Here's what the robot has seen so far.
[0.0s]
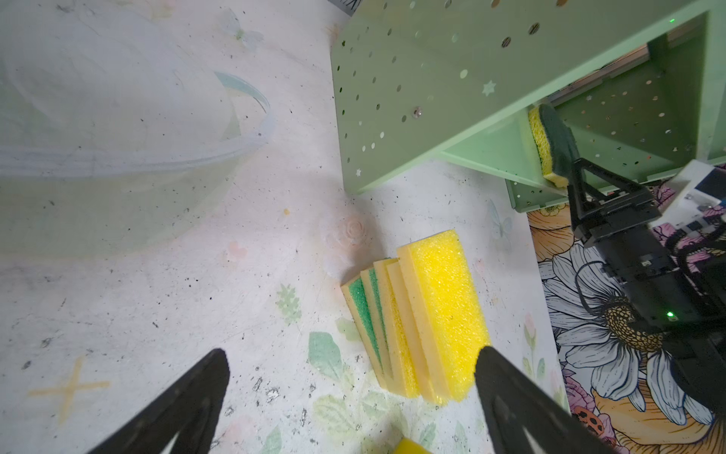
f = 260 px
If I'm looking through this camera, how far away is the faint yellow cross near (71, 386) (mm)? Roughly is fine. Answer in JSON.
{"value_mm": 152}
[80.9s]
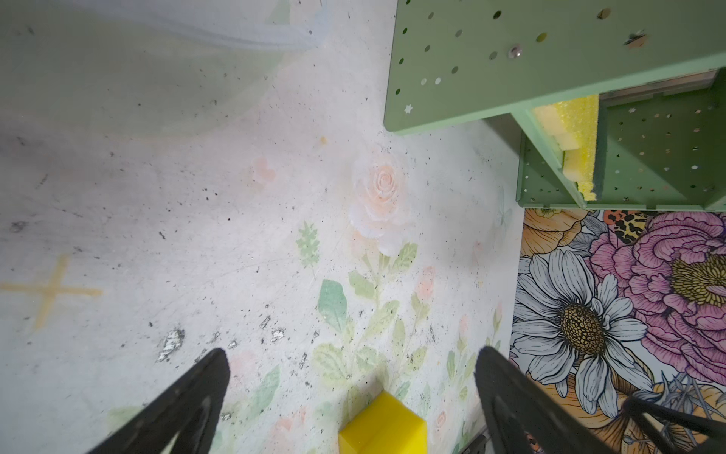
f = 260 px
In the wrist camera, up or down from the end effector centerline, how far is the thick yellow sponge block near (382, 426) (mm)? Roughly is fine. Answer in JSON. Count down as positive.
{"down_mm": 198}
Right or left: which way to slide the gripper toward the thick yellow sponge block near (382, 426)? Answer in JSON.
{"value": "right"}
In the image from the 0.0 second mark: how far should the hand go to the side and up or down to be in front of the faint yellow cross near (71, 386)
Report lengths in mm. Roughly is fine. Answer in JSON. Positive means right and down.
{"right_mm": -167, "down_mm": 64}
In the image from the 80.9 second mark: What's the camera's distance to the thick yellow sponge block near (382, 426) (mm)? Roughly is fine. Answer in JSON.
{"value_mm": 253}
